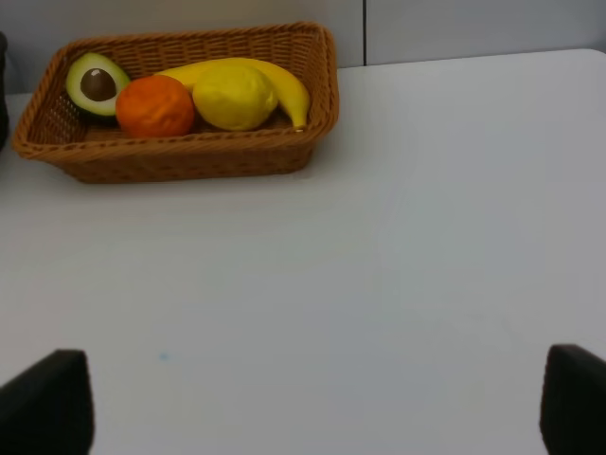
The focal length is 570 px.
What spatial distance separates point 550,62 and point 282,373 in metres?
0.47

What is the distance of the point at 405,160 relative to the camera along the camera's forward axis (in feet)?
1.82

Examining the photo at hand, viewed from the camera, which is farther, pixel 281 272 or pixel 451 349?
pixel 281 272

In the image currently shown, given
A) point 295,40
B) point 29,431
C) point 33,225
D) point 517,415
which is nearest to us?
point 29,431

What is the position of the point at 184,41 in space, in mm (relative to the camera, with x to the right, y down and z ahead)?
(-126, -205, 621)

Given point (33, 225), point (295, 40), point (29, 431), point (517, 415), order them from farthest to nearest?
1. point (295, 40)
2. point (33, 225)
3. point (517, 415)
4. point (29, 431)

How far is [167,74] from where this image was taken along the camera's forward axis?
604 millimetres

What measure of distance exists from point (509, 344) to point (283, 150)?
246 millimetres

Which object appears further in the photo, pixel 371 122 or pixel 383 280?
pixel 371 122

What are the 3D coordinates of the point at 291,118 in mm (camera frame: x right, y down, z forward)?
(-10, -109, 555)

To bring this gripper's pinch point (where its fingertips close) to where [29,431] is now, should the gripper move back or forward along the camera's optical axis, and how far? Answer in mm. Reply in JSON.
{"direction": "back", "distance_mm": 24}

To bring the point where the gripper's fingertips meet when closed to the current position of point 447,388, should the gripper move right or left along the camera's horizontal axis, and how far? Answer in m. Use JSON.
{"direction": "right", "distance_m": 0.095}

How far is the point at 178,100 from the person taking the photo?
549 millimetres

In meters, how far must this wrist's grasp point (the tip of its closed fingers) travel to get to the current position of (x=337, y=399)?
0.29

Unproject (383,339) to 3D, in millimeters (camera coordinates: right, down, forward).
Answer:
(61, 80, 423)

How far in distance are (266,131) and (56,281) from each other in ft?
0.72

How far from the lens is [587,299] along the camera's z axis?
0.43 meters

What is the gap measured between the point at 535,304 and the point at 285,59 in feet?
1.21

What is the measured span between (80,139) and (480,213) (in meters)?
0.41

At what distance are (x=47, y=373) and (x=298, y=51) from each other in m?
0.56

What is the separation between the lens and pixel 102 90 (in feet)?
1.89

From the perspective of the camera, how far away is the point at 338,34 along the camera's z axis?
2.104 ft

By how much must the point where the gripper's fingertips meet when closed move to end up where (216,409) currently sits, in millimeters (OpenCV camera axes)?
(-63, 92, 278)

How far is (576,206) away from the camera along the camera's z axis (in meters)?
0.50

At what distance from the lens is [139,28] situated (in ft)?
2.08

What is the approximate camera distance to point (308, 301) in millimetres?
452

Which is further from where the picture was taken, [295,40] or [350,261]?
[295,40]
